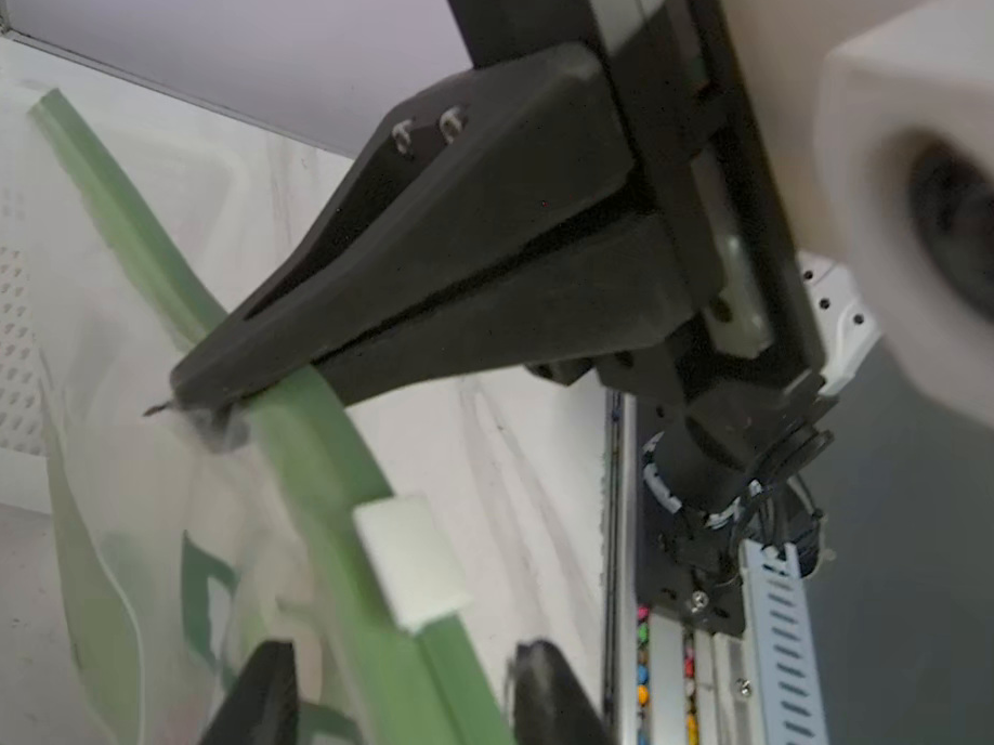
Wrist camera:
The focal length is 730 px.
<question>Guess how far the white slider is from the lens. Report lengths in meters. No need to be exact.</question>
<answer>0.08</answer>
